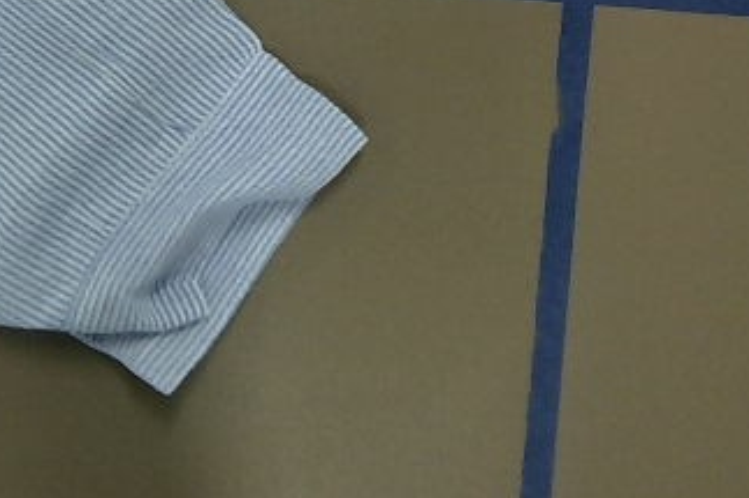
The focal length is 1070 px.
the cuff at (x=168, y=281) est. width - 4.3 cm
